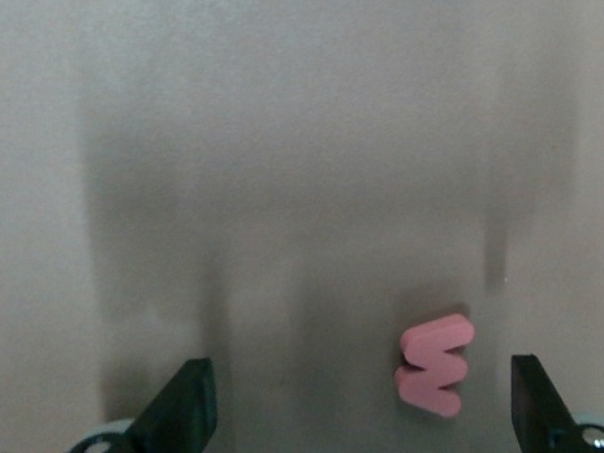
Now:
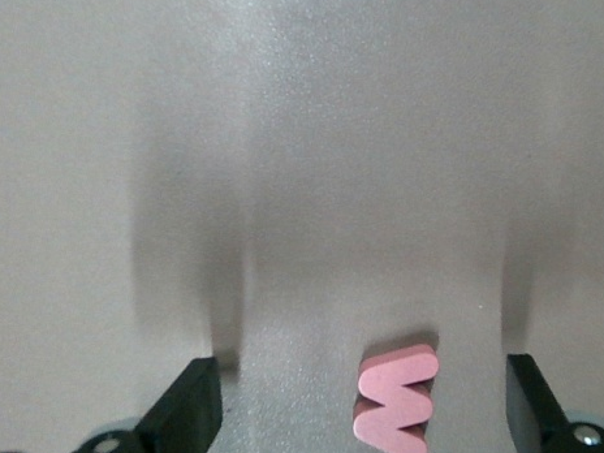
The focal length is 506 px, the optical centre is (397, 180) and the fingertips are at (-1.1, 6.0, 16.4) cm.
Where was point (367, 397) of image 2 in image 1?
[410, 362]
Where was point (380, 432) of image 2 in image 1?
[421, 393]
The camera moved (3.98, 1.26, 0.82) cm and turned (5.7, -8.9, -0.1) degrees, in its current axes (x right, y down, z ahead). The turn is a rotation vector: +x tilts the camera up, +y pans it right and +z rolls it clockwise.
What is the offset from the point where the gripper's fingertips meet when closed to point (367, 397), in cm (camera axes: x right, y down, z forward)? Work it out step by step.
Same point in image 1: (410, 362)
Lens distortion: small
Corrected for the turn = (410, 362) rotated by (-5.7, 8.9, 0.1) degrees = (492, 425)
Disparity in x = 492 - 367 = 125 px
Pixels from centre = 492 - 397 = 95 px
Depth = (focal length · move right - pixels from centre · move ahead) / disparity = (506 · 3.98 - 95 · 0.82) / 125 = (2013.88 - 77.9) / 125 = 1935.98 / 125 = 15.5 cm
Right of the camera = (x - centre x) · depth / focal length = (367 - 397) · 15.5 / 506 = -0.9 cm
Down from the camera = (y - centre y) · depth / focal length = (397 - 180) · 15.5 / 506 = 6.6 cm
Offset = (right, down, depth) - fingertips = (-0.9, 6.6, 15.5) - (-1.1, 6.0, 16.4) = (0.2, 0.6, -0.9) cm
Between the fingers? yes
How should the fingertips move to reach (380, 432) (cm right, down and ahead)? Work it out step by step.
Same point in image 1: (421, 393)
Lens distortion: small
Corrected for the turn = (421, 393) rotated by (-5.7, 8.9, 0.1) degrees = (504, 460)
Disparity in x = 504 - 380 = 124 px
Pixels from centre = 504 - 397 = 107 px
Depth = (focal length · move right - pixels from centre · move ahead) / disparity = (506 · 3.98 - 107 · 0.82) / 124 = (2013.88 - 87.74) / 124 = 1926.14 / 124 = 15.5 cm
Right of the camera = (x - centre x) · depth / focal length = (380 - 397) · 15.5 / 506 = -0.5 cm
Down from the camera = (y - centre y) · depth / focal length = (432 - 180) · 15.5 / 506 = 7.7 cm
Offset = (right, down, depth) - fingertips = (-0.5, 7.7, 15.5) - (-1.1, 6.0, 16.4) = (0.6, 1.7, -0.9) cm
Between the fingers? maybe
